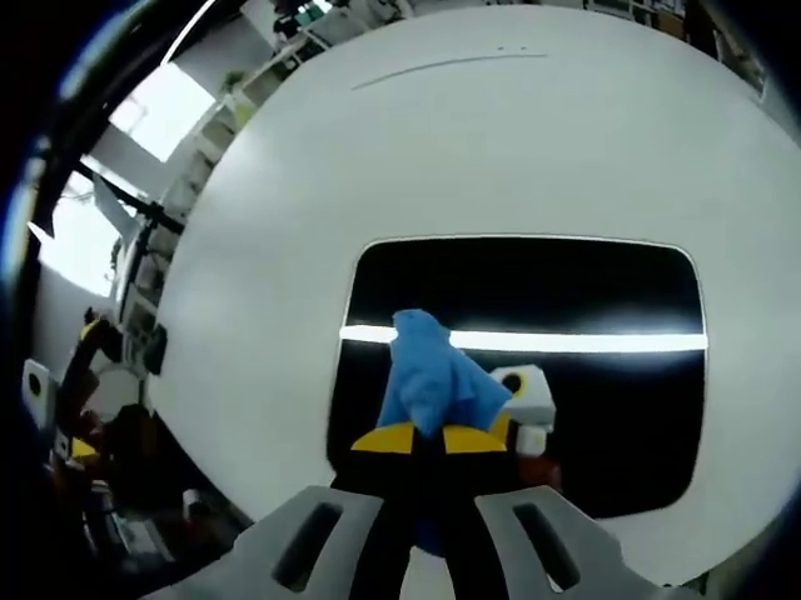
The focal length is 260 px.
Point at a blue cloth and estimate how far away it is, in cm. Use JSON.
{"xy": [438, 388], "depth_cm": 10.3}
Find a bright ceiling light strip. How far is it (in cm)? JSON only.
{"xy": [468, 340], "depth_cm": 13.7}
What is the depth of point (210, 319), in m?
0.248
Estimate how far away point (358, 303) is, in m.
0.169
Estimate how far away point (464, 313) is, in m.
0.142
